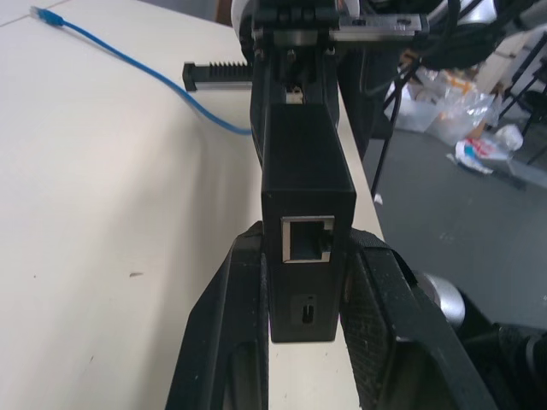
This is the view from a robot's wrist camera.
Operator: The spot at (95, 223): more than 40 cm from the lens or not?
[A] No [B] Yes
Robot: [A] No
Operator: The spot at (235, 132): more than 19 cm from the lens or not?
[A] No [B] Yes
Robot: [B] Yes
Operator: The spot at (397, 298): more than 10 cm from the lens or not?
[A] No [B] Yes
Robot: [A] No
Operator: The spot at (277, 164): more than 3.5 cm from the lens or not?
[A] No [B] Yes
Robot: [B] Yes
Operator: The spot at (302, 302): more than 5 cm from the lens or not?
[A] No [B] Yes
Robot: [B] Yes
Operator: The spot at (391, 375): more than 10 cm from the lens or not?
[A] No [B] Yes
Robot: [A] No
